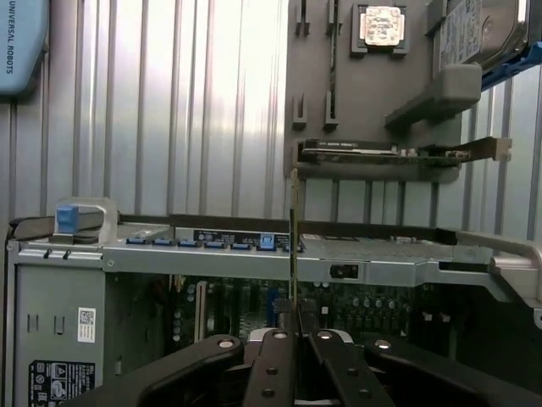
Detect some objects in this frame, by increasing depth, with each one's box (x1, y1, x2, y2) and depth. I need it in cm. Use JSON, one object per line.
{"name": "hard drive", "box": [433, 0, 542, 76], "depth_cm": 27.6}
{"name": "CPU processor chip", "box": [360, 6, 405, 47], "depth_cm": 37.1}

